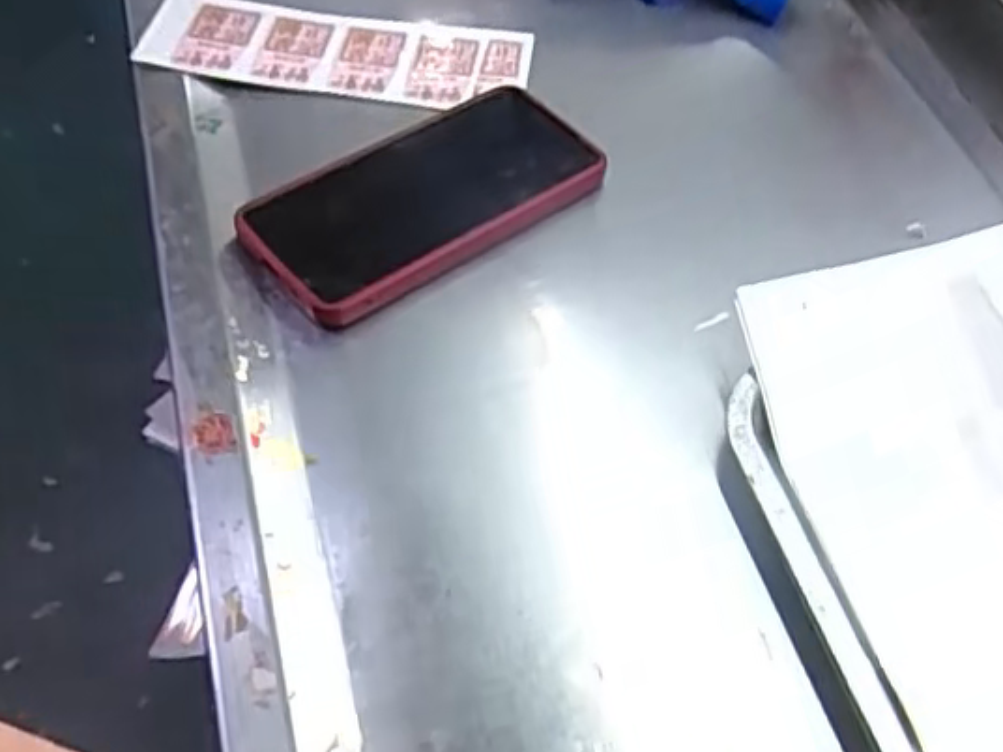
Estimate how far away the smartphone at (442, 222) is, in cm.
49.5
